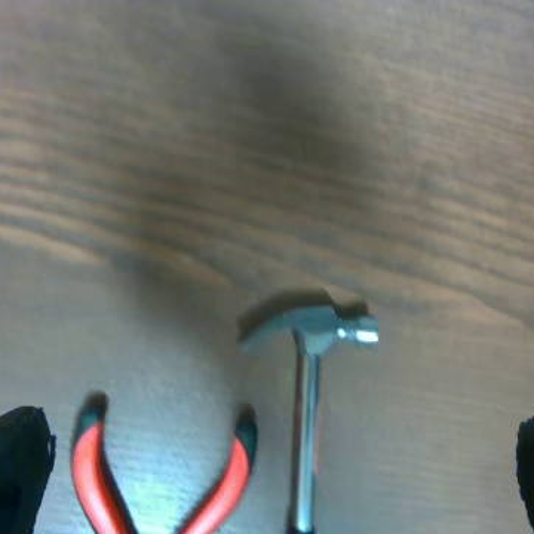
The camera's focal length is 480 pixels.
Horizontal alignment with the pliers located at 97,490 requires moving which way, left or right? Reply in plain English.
To reach the pliers located at 97,490, the hand has to go left.
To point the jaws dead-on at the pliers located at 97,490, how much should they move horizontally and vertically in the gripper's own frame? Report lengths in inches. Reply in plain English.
The in-plane displacement from the gripper axis to the pliers located at 97,490 amounts to 3.2 inches left and 4.2 inches down.
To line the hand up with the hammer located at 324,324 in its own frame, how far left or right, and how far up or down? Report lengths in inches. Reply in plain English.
To line the gripper up with the hammer located at 324,324 in its own frame, it should move 0.7 inches right and 2.2 inches down.
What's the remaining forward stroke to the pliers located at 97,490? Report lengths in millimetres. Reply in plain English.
Depth-wise, along the approach, the pliers located at 97,490 lies in front of the fingers by 73 millimetres.
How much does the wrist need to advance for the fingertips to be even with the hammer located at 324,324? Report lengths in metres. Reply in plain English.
The hammer located at 324,324 lies ahead of the gripper tips, along the gripper axis, by 0.128 metres.
